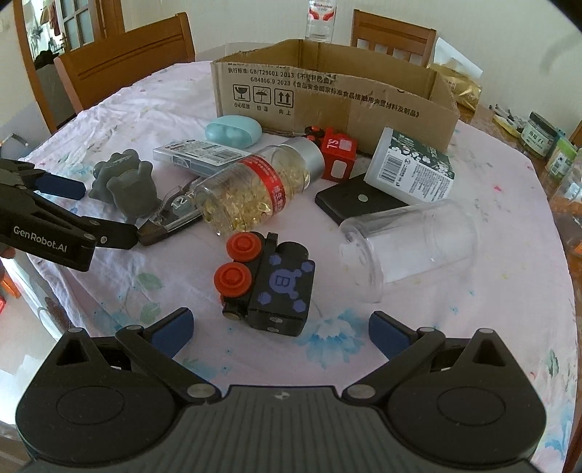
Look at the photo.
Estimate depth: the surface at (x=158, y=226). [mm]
180 mm.
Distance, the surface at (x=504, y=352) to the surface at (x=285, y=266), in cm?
11.0 cm.
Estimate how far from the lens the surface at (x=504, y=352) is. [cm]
6.1 cm.
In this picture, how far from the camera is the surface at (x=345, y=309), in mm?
157 mm.
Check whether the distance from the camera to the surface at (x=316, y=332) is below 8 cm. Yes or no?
No.
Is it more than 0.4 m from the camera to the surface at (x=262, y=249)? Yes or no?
No.
